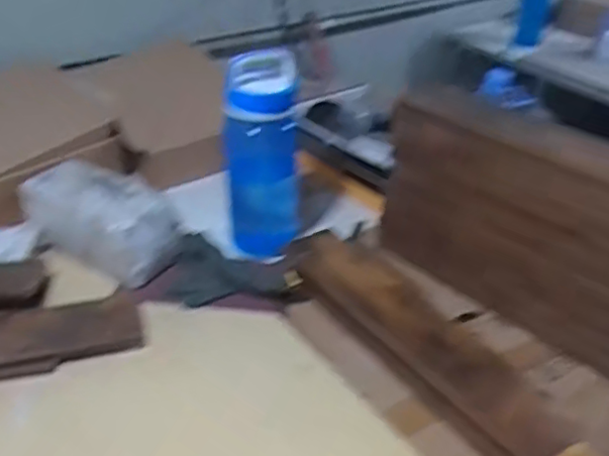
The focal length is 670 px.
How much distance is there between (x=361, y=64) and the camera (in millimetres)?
1717

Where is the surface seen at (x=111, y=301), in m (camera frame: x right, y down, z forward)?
(-0.248, 0.094, 0.859)

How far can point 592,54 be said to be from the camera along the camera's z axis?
1657mm

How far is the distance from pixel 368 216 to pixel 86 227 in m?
0.439

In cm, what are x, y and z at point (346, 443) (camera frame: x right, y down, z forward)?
(4.3, 21.6, 67.0)

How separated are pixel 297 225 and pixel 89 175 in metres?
0.313

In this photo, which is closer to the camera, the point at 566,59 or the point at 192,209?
the point at 192,209

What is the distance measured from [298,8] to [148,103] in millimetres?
428

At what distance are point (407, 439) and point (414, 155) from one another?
385 millimetres

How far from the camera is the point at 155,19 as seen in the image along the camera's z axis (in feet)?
4.346

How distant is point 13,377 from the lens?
753 millimetres

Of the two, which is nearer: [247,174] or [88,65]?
[247,174]

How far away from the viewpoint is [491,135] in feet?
2.511

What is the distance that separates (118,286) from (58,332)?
0.340ft

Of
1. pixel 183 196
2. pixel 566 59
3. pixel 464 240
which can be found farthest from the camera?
pixel 566 59

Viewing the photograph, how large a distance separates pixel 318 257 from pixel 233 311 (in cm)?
13.0

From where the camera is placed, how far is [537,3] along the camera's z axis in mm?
1720

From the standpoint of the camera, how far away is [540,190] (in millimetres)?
755

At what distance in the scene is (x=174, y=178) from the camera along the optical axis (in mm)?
1115

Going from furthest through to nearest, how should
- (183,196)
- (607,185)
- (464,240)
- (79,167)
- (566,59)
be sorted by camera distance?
1. (566,59)
2. (183,196)
3. (79,167)
4. (464,240)
5. (607,185)

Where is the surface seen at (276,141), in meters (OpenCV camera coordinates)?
(-0.039, -0.120, 0.927)

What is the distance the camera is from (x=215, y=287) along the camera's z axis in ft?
2.893
